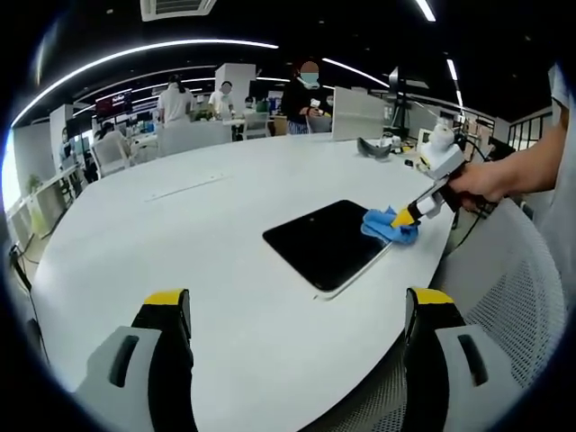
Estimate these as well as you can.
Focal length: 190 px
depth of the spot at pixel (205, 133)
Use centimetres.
104.2 centimetres
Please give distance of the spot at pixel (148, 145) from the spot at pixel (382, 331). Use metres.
3.144 metres
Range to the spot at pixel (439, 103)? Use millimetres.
3654 millimetres
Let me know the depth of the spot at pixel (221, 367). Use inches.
5.7 inches
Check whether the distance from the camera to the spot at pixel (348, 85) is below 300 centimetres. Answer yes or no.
No
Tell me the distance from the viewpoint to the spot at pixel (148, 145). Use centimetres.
202.6 centimetres
